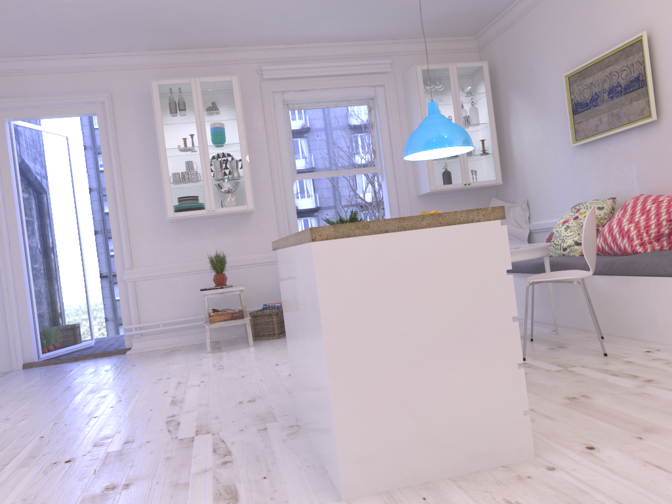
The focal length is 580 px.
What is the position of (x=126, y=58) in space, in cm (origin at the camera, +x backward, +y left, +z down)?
(-574, 206, -191)

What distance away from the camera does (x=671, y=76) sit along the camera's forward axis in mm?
3989

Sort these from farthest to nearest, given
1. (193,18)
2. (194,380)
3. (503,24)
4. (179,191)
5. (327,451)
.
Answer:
(503,24) > (179,191) > (193,18) > (194,380) > (327,451)

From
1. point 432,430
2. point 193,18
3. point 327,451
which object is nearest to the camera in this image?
point 432,430

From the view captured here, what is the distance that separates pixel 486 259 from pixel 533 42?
14.3 ft

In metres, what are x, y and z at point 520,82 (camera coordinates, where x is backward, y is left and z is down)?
(-5.82, -1.84, -1.70)

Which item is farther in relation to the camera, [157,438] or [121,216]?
[121,216]

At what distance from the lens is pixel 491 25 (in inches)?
242

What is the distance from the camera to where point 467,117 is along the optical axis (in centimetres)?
608

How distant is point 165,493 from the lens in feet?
6.60

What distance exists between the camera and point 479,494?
171 cm

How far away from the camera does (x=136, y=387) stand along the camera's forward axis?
155 inches

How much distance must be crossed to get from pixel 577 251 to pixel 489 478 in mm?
3073

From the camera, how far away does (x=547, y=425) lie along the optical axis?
2.22m

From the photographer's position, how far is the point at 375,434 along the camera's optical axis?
181 centimetres

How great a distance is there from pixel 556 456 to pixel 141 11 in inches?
182

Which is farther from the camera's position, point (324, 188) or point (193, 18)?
point (324, 188)

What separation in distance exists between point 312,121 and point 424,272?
470cm

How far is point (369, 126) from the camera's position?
253 inches

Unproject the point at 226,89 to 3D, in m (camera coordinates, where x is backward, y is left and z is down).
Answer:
(-5.56, 1.05, -1.55)

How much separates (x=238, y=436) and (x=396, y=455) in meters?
0.99

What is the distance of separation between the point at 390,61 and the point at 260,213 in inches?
83.8

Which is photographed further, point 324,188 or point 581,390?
point 324,188
